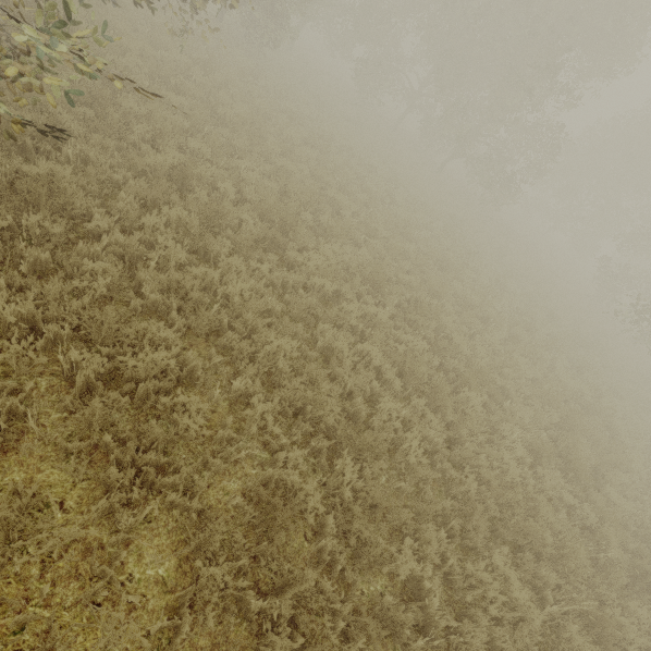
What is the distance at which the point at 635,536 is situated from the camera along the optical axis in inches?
305

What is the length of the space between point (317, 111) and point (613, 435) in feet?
59.1

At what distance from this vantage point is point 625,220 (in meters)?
28.4

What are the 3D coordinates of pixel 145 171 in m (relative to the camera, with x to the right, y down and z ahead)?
(-3.58, -3.06, 6.93)

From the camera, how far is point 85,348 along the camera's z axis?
3.81 meters

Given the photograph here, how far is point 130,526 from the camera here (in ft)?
10.4

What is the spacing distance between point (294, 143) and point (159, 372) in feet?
35.6

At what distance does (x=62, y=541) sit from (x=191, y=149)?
7.99 m

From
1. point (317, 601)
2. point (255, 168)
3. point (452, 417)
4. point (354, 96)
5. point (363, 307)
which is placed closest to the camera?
point (317, 601)

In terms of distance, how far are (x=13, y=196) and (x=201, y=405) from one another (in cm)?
351

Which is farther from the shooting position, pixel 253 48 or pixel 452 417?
pixel 253 48

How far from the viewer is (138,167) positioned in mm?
6634

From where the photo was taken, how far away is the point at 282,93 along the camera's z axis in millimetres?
16081

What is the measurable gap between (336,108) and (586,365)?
65.3 feet

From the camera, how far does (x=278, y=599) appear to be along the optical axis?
3358 millimetres

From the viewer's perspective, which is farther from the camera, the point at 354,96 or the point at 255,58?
the point at 354,96

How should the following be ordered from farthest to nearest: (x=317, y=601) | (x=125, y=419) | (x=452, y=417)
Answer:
(x=452, y=417) > (x=125, y=419) > (x=317, y=601)

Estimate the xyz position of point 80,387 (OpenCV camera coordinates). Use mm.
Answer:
(-2608, 656, 3694)

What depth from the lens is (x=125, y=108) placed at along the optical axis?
7889 mm

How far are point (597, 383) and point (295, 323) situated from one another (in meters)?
13.0

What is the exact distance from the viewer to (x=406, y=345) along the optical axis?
8.17 metres

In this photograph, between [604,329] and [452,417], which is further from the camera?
[604,329]
